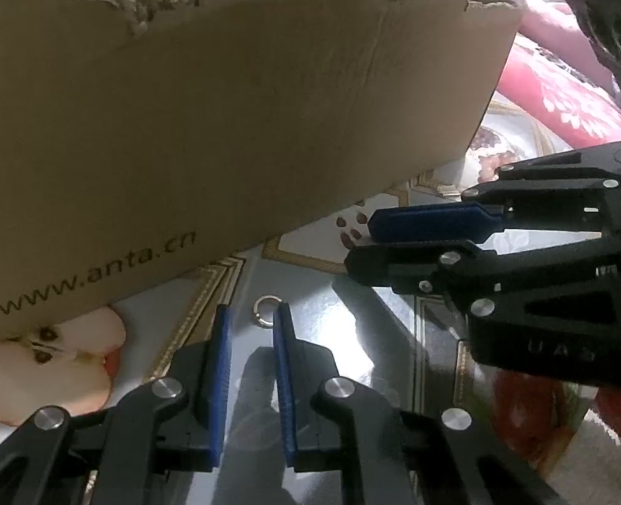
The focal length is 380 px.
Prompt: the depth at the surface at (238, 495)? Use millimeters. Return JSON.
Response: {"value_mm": 99}

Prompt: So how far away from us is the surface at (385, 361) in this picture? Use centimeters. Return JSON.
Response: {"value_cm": 14.0}

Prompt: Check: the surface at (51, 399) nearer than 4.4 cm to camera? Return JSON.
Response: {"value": false}

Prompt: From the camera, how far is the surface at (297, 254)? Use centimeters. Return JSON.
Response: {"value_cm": 16.6}

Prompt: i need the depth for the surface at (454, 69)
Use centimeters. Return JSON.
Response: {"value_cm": 16.1}

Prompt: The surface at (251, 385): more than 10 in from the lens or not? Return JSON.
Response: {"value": false}

